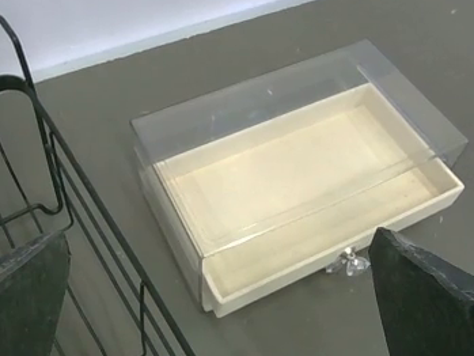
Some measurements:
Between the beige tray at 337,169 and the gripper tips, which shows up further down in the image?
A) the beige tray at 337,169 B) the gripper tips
B) the gripper tips

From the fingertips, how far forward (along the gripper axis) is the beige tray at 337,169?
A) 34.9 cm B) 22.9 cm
B) 22.9 cm

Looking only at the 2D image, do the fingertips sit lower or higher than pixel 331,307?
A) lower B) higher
B) higher

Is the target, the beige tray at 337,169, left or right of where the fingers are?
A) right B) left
A) right

